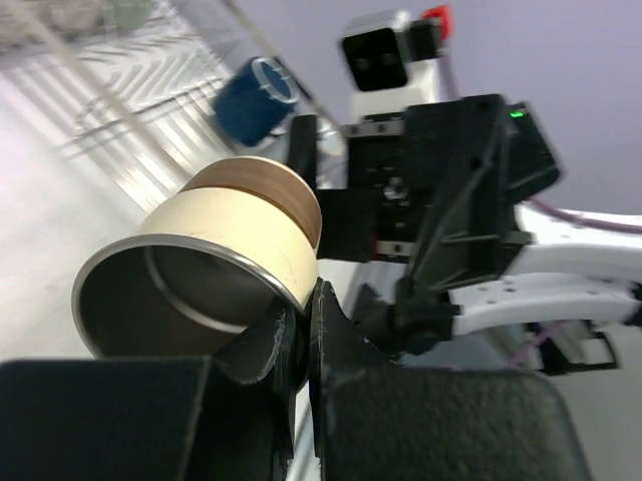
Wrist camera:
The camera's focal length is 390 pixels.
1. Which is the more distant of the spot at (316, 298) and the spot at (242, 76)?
The spot at (242, 76)
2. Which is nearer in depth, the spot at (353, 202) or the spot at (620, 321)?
The spot at (353, 202)
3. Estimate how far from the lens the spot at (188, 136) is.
49.9 cm
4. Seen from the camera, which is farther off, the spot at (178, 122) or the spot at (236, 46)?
The spot at (236, 46)
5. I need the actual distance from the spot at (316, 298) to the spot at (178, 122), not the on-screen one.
45.4 cm
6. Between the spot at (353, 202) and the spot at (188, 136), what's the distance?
32.8 cm
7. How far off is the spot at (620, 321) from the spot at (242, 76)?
52.2 cm
